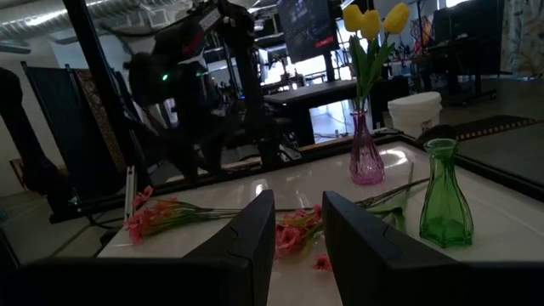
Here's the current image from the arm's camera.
Question: Picture this frame reflected across its vertical center line. On which side of the bloom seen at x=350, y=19, right or left, does the green vase land?
Answer: Left.

Question: Suppose the image is mirrored across its vertical midline. Is the green vase then left or right of centre?
Answer: Left.

